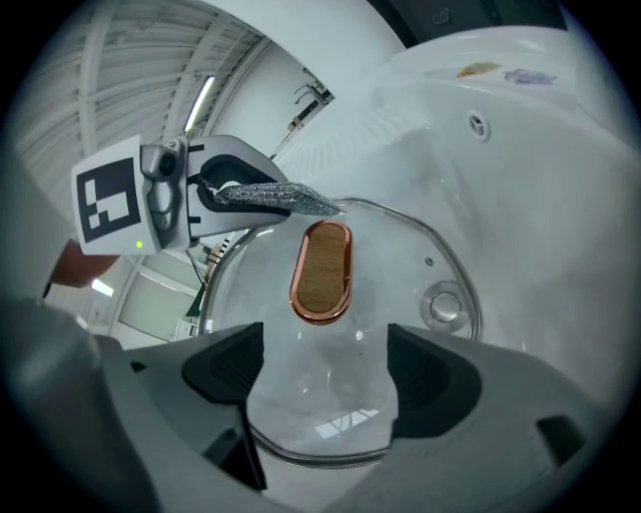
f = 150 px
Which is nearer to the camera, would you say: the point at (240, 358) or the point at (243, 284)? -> the point at (240, 358)
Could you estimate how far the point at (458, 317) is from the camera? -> roughly 5.0 inches
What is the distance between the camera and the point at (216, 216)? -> roughly 4.9 inches
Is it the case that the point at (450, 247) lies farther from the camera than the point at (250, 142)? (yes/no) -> no
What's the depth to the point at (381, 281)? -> roughly 8.0 inches
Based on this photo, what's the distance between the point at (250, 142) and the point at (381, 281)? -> roughly 174.2 inches
